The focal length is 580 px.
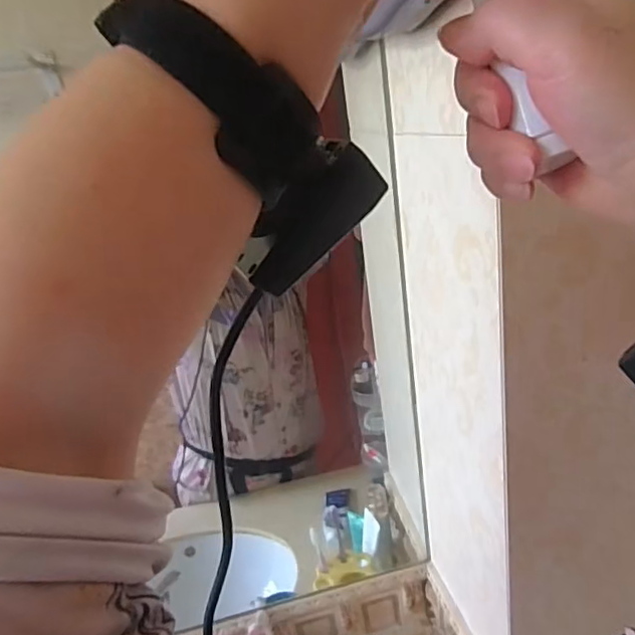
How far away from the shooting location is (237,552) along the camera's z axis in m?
1.210

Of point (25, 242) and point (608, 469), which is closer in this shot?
point (25, 242)

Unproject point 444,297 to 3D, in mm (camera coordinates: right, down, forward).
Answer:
(132, -18, 580)

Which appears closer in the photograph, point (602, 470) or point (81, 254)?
point (81, 254)

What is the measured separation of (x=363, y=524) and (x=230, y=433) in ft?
1.293

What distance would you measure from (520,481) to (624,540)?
0.599 feet

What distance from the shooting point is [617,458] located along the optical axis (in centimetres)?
53.4

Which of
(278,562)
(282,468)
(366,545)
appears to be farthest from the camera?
(282,468)

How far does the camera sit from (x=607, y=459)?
1.743 feet

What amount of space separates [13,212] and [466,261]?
0.399m

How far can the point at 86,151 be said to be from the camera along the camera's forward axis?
0.175m

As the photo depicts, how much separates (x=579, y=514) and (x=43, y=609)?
0.526 meters

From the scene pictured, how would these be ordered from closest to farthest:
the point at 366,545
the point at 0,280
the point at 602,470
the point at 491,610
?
the point at 0,280 → the point at 602,470 → the point at 491,610 → the point at 366,545

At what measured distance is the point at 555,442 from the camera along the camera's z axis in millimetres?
509

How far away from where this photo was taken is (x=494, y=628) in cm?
61.6

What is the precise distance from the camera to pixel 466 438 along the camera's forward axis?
0.590m

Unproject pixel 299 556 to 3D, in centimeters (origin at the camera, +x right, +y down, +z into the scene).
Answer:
(-3.3, 50.9, 120.3)

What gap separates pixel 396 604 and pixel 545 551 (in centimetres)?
40.0

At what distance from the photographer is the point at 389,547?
1.046m

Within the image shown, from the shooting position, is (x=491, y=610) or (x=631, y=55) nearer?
(x=631, y=55)

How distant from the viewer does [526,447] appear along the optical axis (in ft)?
1.655

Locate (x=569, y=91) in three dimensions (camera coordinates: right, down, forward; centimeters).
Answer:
(8.3, -7.3, 18.7)

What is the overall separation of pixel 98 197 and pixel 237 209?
0.047 metres
